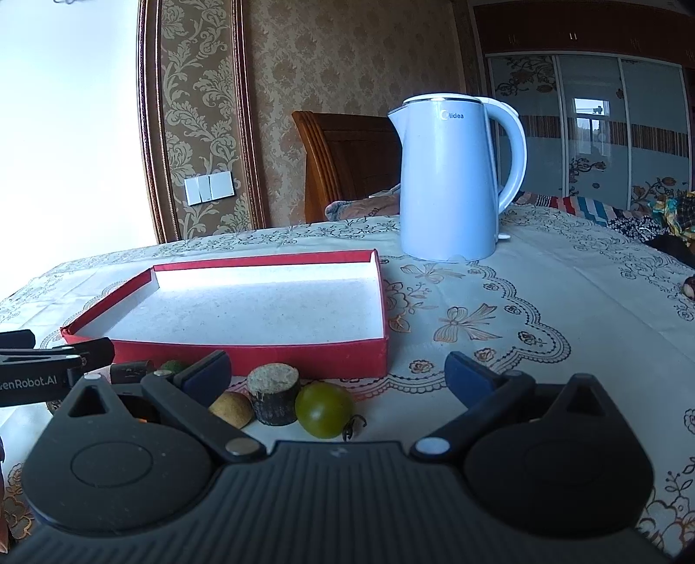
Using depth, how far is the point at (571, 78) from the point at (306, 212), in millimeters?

I'd say 3223 millimeters.

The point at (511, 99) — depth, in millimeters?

That's 2826 millimeters.

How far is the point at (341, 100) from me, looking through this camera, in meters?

It's roughly 1.42 meters from the lens.

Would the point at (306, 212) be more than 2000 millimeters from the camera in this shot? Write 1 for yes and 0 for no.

0

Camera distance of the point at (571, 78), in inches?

88 inches.

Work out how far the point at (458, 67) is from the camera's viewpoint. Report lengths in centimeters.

It's about 224 centimeters away.

